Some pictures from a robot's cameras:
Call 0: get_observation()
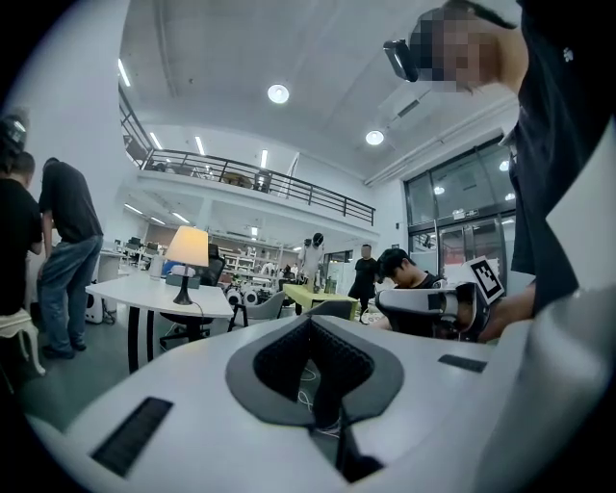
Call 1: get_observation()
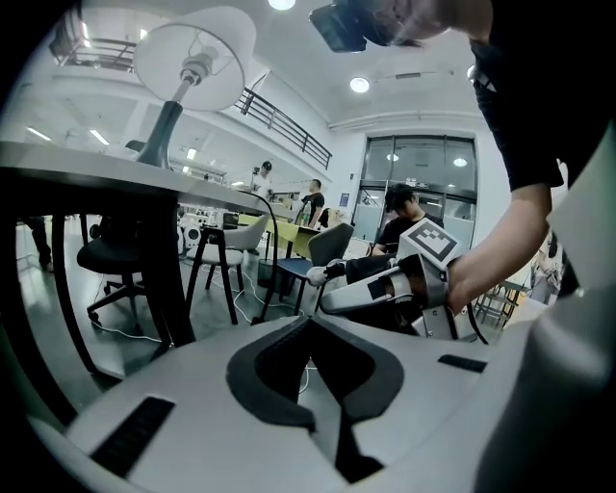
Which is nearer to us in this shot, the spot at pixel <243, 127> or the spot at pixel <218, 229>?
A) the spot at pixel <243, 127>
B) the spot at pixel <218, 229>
B
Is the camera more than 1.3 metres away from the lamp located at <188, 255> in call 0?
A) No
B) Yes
A
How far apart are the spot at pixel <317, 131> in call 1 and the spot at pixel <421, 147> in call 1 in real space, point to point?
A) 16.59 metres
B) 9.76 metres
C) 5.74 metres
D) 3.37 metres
D
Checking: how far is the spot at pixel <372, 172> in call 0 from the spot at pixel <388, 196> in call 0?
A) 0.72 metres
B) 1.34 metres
B
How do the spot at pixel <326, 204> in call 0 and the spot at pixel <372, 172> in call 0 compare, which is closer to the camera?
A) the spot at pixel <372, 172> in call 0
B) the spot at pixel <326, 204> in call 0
B
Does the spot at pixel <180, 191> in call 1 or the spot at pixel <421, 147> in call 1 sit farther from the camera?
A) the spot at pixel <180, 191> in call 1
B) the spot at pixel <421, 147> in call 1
B
